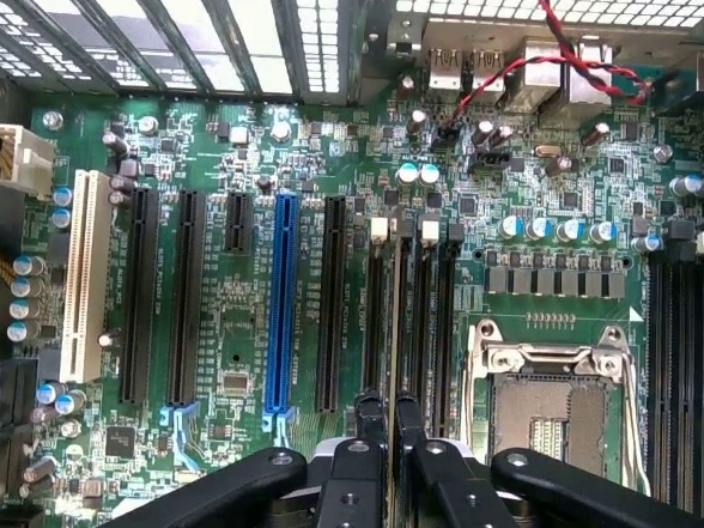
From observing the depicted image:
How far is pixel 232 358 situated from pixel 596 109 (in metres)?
0.18

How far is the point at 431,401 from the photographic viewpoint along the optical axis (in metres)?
0.20

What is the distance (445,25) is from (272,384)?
155mm

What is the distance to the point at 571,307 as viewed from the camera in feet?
0.67

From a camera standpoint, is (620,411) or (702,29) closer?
(702,29)

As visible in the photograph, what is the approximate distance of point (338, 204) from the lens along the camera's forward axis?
0.20 m

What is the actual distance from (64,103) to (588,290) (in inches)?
9.51

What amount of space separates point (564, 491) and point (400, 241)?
0.12 m

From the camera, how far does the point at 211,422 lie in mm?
198

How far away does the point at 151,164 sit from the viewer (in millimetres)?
204

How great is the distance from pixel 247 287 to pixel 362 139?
0.270 feet

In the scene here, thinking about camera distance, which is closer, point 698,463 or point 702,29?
point 702,29

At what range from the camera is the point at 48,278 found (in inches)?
7.85

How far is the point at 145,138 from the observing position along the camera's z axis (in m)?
0.21

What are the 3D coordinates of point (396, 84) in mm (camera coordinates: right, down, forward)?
(20, -80, 212)

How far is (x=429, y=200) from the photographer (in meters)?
0.21

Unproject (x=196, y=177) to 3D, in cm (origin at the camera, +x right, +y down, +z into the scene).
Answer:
(-6.8, -3.8, 20.6)

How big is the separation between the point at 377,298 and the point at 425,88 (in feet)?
0.31

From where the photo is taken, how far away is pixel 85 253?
7.38 inches

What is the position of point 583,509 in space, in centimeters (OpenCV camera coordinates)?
(4.3, 4.6, 8.6)
